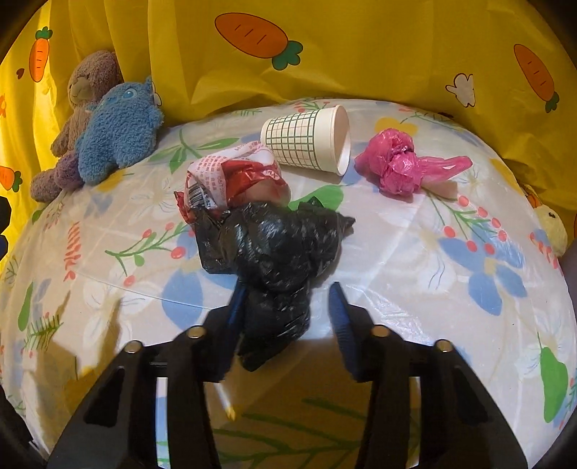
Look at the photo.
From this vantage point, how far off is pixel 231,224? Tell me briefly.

Relative to the camera, pixel 231,224 sits at a depth of 110 mm.

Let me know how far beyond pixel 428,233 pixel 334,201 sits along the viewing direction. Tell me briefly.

The front-to-back separation from pixel 428,233 back to pixel 334,201 is 34 mm.

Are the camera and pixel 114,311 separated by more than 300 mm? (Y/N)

N

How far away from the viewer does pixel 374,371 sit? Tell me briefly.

The distance from the camera to pixel 374,371 is 65 mm.

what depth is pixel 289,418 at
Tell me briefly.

Relative to the camera, pixel 289,418 sits at a depth of 87 mm.

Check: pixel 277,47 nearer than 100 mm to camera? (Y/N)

N

